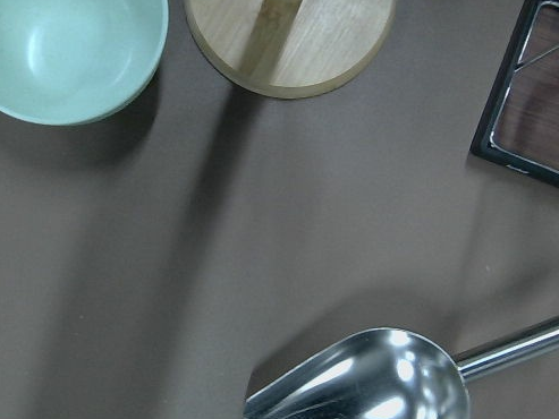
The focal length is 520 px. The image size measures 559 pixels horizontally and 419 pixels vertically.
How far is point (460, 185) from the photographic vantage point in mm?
383

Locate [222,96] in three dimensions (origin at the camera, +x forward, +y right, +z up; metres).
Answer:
(0.374, -0.040, 0.080)

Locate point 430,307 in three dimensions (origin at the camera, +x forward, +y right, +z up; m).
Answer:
(0.375, 0.107, -0.070)

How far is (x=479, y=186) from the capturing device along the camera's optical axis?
1.260 ft

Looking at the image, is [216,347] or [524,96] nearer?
[216,347]

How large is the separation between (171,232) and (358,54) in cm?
18.0

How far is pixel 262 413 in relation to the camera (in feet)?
1.16

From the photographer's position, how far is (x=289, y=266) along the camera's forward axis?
370 millimetres

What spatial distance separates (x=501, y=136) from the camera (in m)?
0.38

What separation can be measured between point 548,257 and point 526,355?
0.08 meters

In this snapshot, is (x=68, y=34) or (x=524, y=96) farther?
(x=524, y=96)

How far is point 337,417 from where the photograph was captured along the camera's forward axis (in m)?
0.35

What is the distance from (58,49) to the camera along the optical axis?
35.8 cm

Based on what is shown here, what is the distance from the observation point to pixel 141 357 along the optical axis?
0.36 m

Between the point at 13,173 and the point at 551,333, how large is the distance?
0.37 m

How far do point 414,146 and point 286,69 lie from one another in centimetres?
10.6

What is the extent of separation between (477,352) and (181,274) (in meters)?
0.20

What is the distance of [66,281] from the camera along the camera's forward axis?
1.170 ft

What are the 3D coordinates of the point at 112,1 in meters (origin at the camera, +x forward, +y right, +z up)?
(0.356, -0.113, 0.141)

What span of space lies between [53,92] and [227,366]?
8.78 inches
